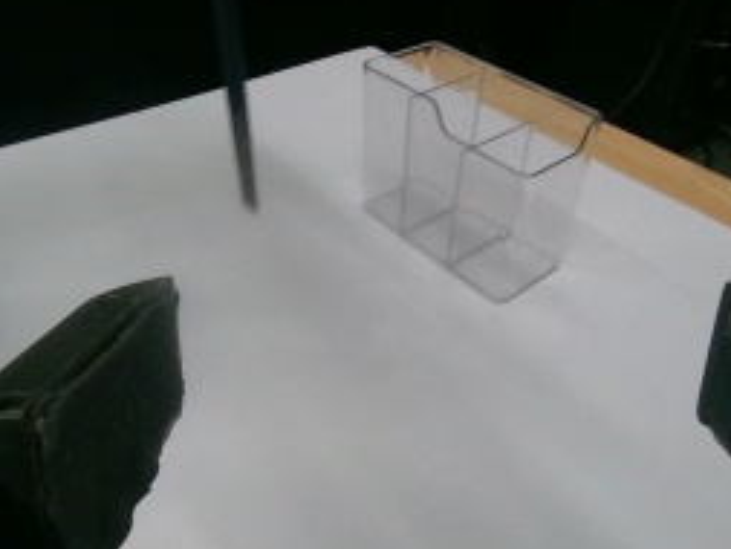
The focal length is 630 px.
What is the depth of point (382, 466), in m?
0.28
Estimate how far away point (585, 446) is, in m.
0.29
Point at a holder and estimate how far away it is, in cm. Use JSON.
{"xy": [504, 206], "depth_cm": 32.1}
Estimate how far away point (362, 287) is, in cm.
36.9
